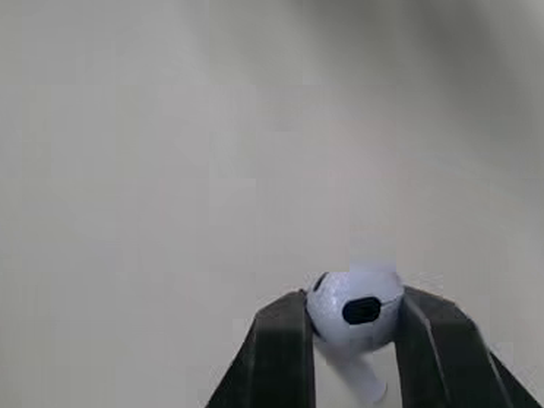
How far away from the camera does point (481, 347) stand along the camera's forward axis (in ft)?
0.236

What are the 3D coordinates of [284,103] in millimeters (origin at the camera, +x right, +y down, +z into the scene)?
(5, -34, 198)

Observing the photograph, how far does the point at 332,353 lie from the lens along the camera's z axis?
0.095 metres

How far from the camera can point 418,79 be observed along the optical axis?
0.655ft

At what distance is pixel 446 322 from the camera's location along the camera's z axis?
0.252 feet

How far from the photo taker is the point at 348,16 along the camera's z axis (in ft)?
0.685

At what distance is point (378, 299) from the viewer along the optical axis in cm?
9.1

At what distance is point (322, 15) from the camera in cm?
20.9

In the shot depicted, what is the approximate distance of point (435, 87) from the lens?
198 millimetres

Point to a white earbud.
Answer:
(354, 307)

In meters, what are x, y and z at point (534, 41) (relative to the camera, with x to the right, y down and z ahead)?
(0.094, -0.058, 0.203)

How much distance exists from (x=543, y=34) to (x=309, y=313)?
16.6 cm
